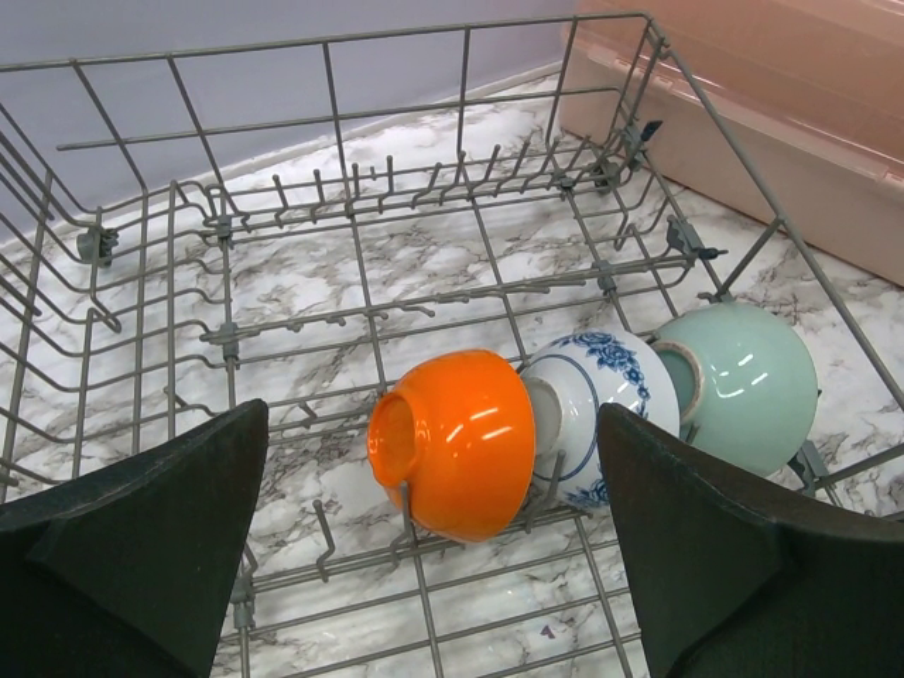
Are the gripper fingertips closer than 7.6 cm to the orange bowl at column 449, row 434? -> No.
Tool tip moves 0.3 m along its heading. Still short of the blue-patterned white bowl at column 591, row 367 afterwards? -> No.
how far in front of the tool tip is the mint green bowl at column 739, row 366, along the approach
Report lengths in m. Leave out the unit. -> 0.113
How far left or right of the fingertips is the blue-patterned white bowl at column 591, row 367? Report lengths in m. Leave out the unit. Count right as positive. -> 0.083
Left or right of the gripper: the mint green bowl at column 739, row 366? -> right
